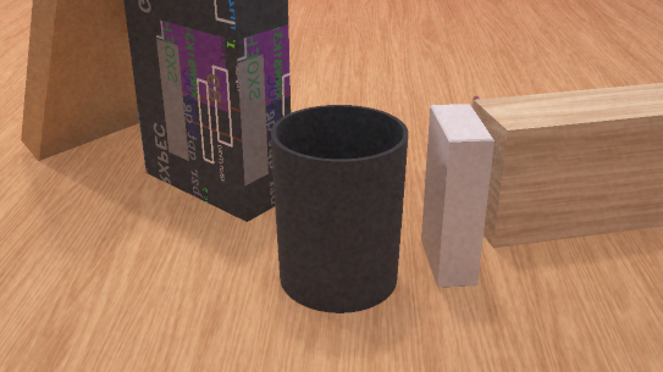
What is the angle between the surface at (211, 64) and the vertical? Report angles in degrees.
0°
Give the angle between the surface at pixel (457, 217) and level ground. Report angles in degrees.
90°
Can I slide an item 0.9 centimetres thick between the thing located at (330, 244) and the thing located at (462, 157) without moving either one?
yes
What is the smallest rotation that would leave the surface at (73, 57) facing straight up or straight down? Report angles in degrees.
63°
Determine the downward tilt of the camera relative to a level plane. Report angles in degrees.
29°
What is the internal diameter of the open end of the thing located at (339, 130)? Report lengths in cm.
6.2 centimetres
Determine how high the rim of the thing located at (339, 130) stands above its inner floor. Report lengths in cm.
8.4 centimetres
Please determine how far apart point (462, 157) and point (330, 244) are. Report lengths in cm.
7.5 centimetres
